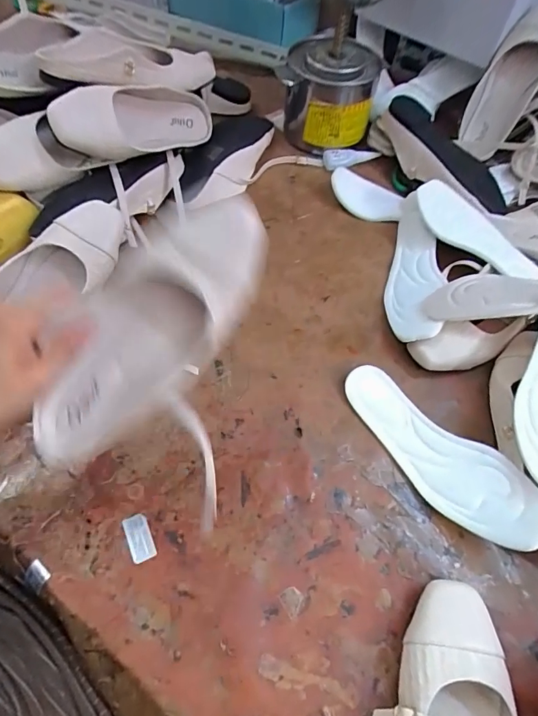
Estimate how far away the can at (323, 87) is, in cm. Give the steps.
Edges: (320, 34), (320, 154)
Real size across the line of sight ≈ 18.3 cm
Size in pixels = 154 − 34 = 120 px
Focal length ≈ 430 px
Distance = focal length × real size ÷ size in pixels = 430 × 18.3 ÷ 120 = 65.6 cm
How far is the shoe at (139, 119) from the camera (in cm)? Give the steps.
Edges: (49, 123), (211, 123)
Real size across the line of sight ≈ 20.8 cm
Size in pixels = 211 − 49 = 162 px
Distance = focal length × real size ÷ size in pixels = 430 × 20.8 ÷ 162 = 55.2 cm
